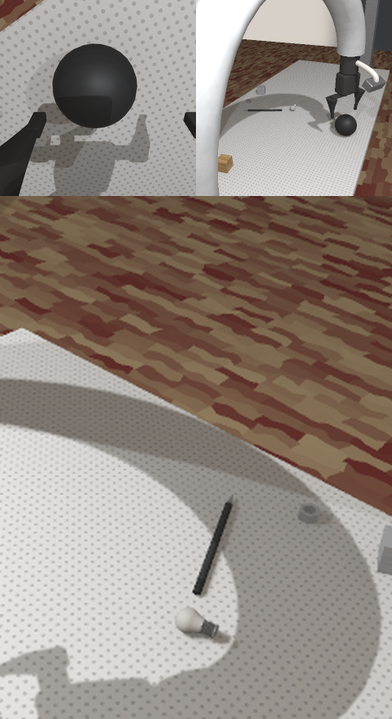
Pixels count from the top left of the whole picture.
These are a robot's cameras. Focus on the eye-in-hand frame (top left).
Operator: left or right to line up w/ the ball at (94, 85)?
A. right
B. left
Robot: B
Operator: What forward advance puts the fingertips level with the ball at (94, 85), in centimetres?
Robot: 1.4 centimetres
